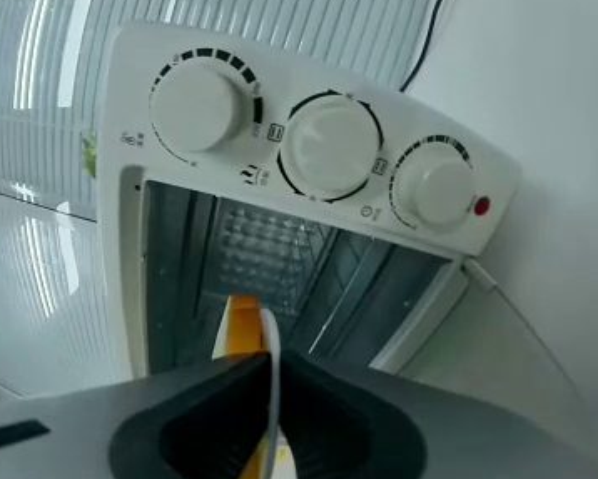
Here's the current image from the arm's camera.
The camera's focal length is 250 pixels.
lens-to-point at (104,342) distance: 22 inches.
distance the point at (104,342) to the point at (152,79): 30 inches.
depth of the point at (114,217): 5 inches.
line length the point at (281,316) to the point at (171,159): 17 inches.
straight-line distance the point at (498,334) to the point at (114,217): 9 inches.
closer one (the point at (152,79), the point at (498,334)): The point at (152,79).
front-most of the point at (281,316), the point at (405,326): The point at (405,326).
